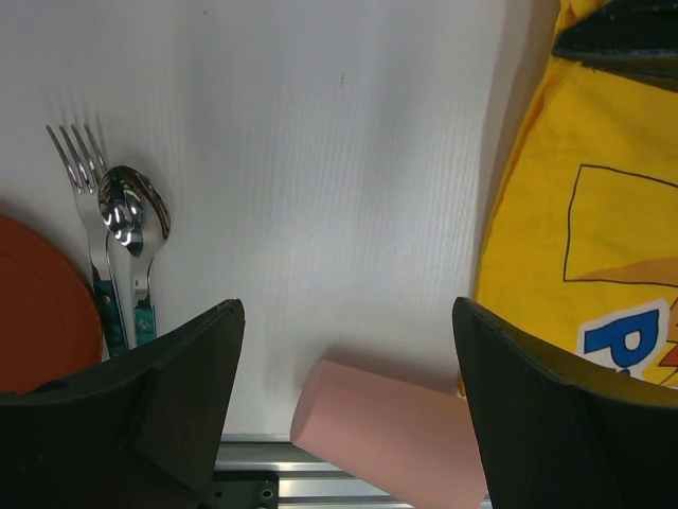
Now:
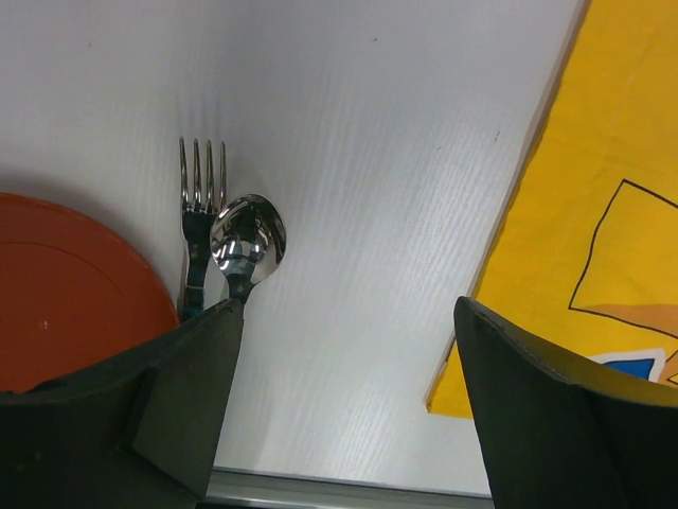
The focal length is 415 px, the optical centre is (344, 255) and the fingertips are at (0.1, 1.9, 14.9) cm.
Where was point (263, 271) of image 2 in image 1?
[154, 234]
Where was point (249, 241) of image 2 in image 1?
[123, 203]
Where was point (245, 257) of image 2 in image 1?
[129, 222]
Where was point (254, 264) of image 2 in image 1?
[140, 228]
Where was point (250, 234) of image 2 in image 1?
[121, 197]
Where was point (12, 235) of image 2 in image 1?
out of view
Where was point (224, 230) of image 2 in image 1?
[101, 199]
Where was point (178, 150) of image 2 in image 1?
[49, 136]
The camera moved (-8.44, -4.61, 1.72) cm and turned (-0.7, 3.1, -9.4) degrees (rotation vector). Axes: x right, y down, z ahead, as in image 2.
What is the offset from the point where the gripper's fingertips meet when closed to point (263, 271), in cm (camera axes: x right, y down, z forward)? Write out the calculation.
Match in image 1: (154, 234)
Lens distortion: small
Without the rotation = (154, 234) rotated by (0.7, -3.1, 9.4) degrees = (133, 195)
Parallax in x = 133 − 263 = -130 px
Pixels from centre = 133 − 344 = -211 px
Depth = (focal length × move right − pixels from centre × move ahead) ÷ parallax = (415 × (-8.44) − (-211) × 1.72) ÷ (-130) = (-3502.6 − (-362.92)) ÷ (-130) = -3139.68 ÷ (-130) = 24.2 cm
Right of the camera = (x − centre x) × depth ÷ focal length = (263 − 344) × 24.2 ÷ 415 = -4.7 cm
Down from the camera = (y − centre y) × depth ÷ focal length = (271 − 255) × 24.2 ÷ 415 = 0.9 cm
From the fingertips = (right, down, depth) − fingertips = (-4.7, 0.9, 24.2) − (0.1, 1.9, 14.9) = (-4.8, -1.0, 9.3) cm
If I closed now, would that point be between the fingertips? no
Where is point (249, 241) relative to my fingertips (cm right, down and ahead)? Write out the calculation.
Match in image 1: (123, 203)
Lens distortion: small
Without the rotation = (123, 203) rotated by (0.7, -3.1, 9.4) degrees = (105, 158)
Parallax in x = 105 − 249 = -144 px
Pixels from centre = 105 − 344 = -239 px
Depth = (focal length × move right − pixels from centre × move ahead) ÷ parallax = (415 × (-8.44) − (-239) × 1.72) ÷ (-144) = (-3502.6 − (-411.08)) ÷ (-144) = -3091.52 ÷ (-144) = 21.5 cm
Right of the camera = (x − centre x) × depth ÷ focal length = (249 − 344) × 21.5 ÷ 415 = -4.9 cm
Down from the camera = (y − centre y) × depth ÷ focal length = (241 − 255) × 21.5 ÷ 415 = -0.7 cm
From the fingertips = (right, down, depth) − fingertips = (-4.9, -0.7, 21.5) − (0.1, 1.9, 14.9) = (-5.0, -2.6, 6.6) cm
If I closed now, would that point be between the fingertips? no
